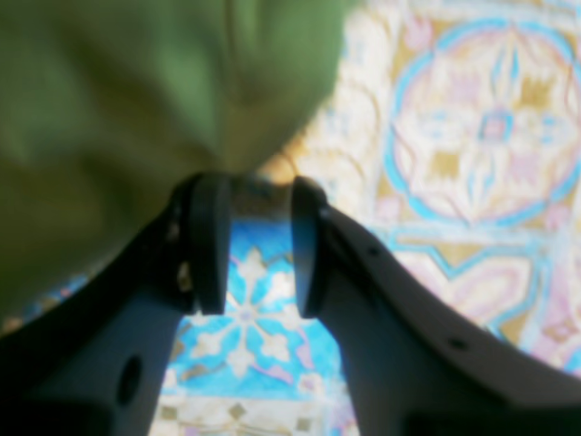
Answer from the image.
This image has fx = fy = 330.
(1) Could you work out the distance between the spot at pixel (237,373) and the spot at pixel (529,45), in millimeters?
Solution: roughly 187 millimeters
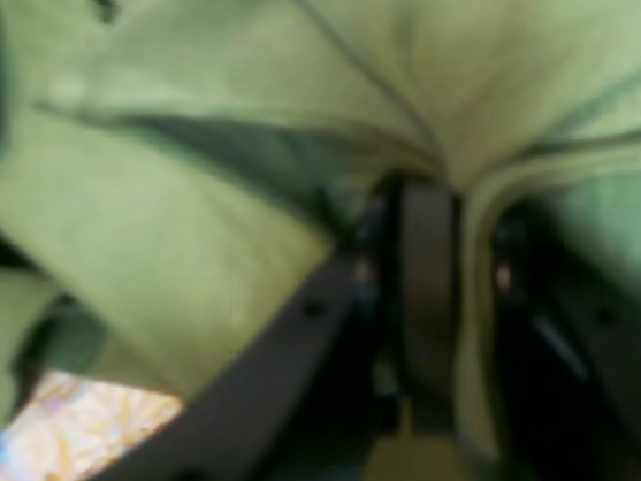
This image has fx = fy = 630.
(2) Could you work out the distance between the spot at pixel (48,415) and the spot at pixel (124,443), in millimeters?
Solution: roughly 33 millimeters
